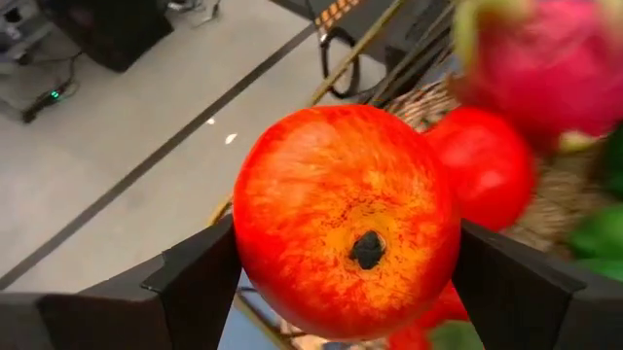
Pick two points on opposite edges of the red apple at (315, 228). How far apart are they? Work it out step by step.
Physical span ≈ 6.3 cm
Endpoints: (238, 247), (453, 197)
Span in the image = √((453 - 238)² + (247 - 197)²) = 221 px
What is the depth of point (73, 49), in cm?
204.7
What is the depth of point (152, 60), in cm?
185.6
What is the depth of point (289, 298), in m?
0.085
